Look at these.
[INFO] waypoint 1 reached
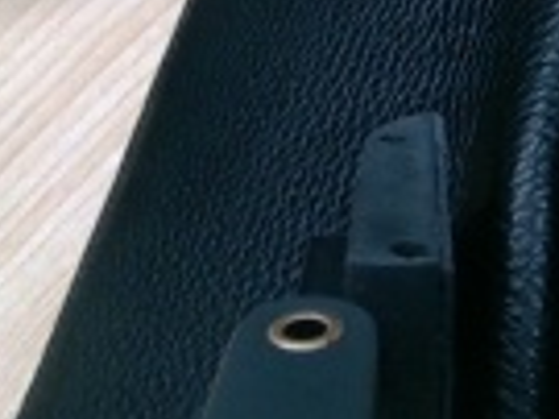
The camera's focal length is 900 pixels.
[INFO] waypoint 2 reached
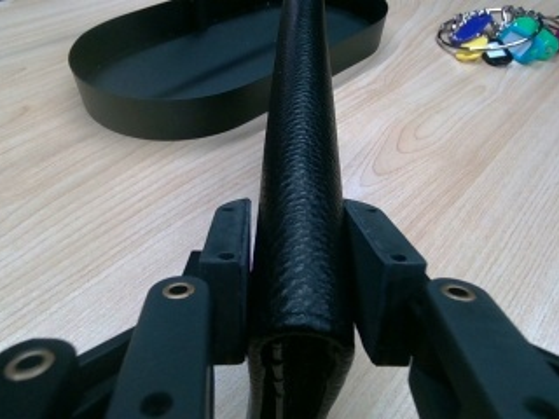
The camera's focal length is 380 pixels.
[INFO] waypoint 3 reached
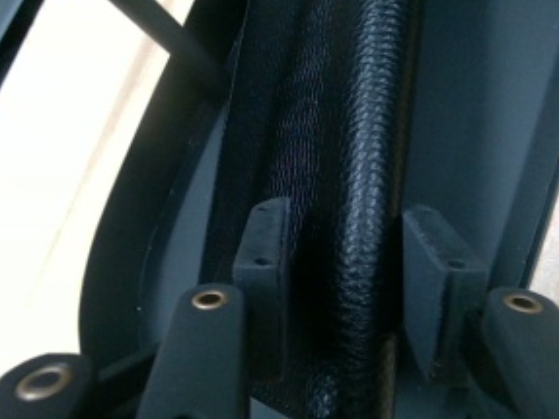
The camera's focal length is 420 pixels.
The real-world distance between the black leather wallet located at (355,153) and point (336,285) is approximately three centimetres.
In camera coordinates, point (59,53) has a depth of thirty centimetres.
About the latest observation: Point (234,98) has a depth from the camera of nineteen centimetres.
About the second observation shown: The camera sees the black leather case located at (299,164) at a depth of eleven centimetres.
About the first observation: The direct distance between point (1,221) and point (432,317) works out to thirteen centimetres.
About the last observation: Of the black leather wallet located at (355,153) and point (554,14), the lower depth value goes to the black leather wallet located at (355,153).
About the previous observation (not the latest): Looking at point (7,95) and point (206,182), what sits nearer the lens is point (206,182).
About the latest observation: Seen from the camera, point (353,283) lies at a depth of nine centimetres.
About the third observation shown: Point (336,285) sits ten centimetres from the camera.
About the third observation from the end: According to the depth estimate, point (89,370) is twelve centimetres from the camera.
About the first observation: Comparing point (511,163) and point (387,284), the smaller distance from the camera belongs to point (387,284).
